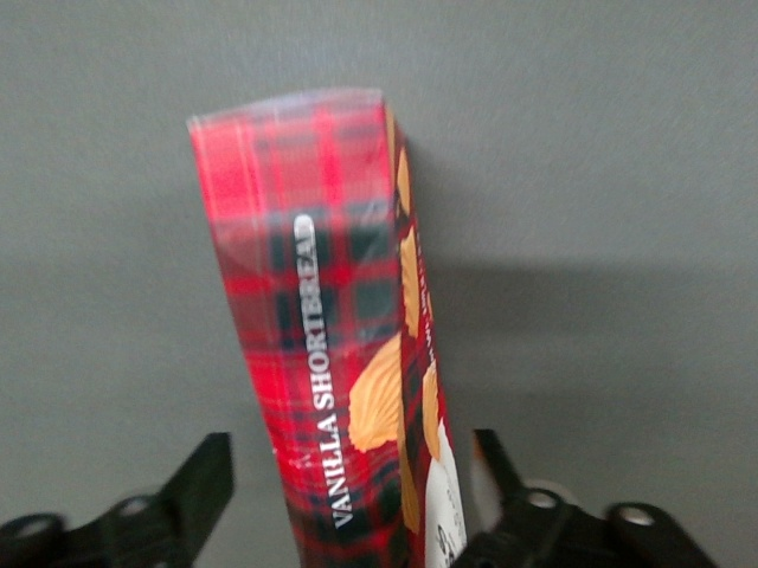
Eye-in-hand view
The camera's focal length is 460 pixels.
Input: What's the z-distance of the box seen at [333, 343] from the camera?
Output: 3.7 inches
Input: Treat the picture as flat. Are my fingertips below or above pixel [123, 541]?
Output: above
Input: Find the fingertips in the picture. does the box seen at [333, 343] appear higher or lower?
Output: higher
